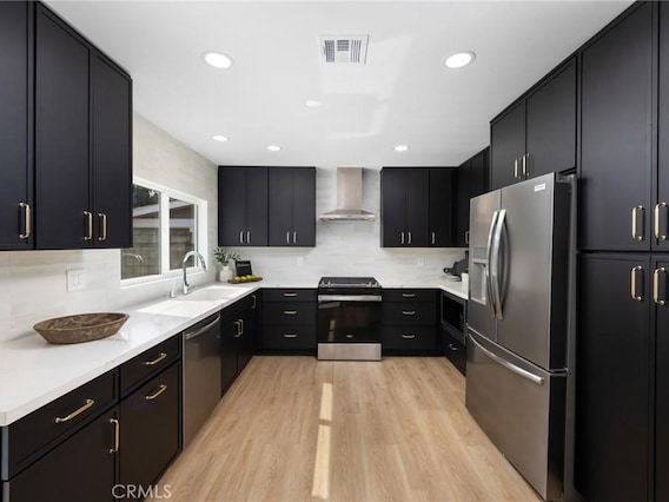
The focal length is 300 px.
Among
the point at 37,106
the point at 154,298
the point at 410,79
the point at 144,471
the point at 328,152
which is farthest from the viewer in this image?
the point at 328,152

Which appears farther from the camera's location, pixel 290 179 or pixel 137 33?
pixel 290 179

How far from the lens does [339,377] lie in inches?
122

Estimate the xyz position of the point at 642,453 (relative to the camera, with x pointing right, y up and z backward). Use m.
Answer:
(1.28, -0.84, -1.22)

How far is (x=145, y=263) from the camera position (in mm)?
2707

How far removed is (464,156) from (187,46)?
298 centimetres

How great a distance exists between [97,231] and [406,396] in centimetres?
265

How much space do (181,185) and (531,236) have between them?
10.0 feet

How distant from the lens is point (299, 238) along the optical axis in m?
3.97

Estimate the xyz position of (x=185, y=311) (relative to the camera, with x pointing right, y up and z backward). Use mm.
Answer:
(-1110, -453, -2212)

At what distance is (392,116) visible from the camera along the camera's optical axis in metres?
2.35

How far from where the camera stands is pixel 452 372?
320cm

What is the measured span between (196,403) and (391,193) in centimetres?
314

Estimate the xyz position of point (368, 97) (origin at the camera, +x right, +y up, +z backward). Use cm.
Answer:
(23, 106, -205)

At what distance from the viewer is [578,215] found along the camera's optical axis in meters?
1.52

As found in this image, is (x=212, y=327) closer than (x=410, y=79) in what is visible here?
No

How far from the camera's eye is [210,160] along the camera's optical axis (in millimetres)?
3687

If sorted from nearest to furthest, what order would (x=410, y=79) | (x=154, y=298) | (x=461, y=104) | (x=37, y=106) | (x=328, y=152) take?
(x=37, y=106)
(x=410, y=79)
(x=461, y=104)
(x=154, y=298)
(x=328, y=152)

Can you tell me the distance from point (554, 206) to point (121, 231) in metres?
2.40

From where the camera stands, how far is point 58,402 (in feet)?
3.37

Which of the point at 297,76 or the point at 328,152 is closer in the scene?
the point at 297,76

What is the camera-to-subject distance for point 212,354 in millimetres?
2302

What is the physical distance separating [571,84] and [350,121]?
4.80ft
